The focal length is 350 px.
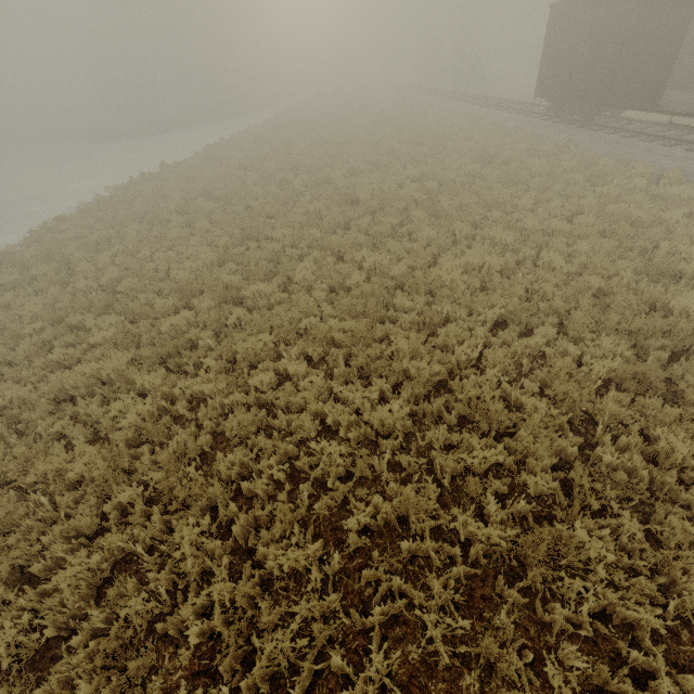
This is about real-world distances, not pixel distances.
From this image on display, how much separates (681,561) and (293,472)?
485 centimetres

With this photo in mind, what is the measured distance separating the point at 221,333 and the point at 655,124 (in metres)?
20.5

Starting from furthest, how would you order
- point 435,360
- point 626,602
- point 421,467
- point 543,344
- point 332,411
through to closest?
point 543,344, point 435,360, point 332,411, point 421,467, point 626,602

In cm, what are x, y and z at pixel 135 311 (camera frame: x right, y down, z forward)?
(-548, -91, 898)

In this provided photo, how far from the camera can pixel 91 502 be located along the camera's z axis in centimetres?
514

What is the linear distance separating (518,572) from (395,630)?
5.20 feet

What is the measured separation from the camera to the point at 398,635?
3.78m

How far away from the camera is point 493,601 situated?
3.91 meters

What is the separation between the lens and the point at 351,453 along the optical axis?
5.57 metres

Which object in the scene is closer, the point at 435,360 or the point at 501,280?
the point at 435,360

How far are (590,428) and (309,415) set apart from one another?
4.40 meters

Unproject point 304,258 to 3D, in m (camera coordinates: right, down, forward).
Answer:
(-1.31, -2.69, 10.58)

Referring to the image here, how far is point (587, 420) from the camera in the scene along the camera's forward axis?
5.51 meters

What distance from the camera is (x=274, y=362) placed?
7.50 metres

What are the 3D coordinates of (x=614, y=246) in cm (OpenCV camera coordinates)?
(716, -269, 929)

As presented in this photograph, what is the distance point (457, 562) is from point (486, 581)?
356 millimetres

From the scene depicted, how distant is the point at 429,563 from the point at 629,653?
201 cm

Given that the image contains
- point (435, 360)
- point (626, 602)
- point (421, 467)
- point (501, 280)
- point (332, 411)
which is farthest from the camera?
point (501, 280)

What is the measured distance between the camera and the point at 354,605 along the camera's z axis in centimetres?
404

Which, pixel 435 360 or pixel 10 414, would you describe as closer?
pixel 435 360

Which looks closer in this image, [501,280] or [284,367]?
[284,367]

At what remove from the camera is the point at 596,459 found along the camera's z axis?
4.93m
